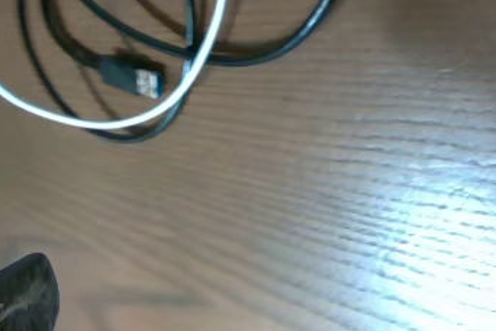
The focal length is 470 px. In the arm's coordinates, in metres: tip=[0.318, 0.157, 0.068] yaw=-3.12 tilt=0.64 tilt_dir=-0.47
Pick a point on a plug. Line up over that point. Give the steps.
Plug: pixel (129, 71)
Spot straight below the gripper: (407, 198)
Gap right in the image: about -0.133 m
Gap up in the image: about 0.040 m
Image right, in the arm's axes = (cos(yaw), sin(yaw)) = (cos(-3.12), sin(-3.12)) = (-1.000, -0.022)
Image up, in the arm's axes = (-sin(yaw), cos(yaw)) = (0.022, -1.000)
Move = gap right * image right + gap up * image up = -0.133 * (-1.000, -0.022) + 0.040 * (0.022, -1.000) = (0.134, -0.037) m
Target = tip + move = (0.318, 0.157) + (0.134, -0.037) = (0.452, 0.120) m
Distance to move = sqrt(0.134^2 + (-0.037)^2) = 0.139 m
Already lined up (within 0.02 m)? 0.139 >= 0.02, so no
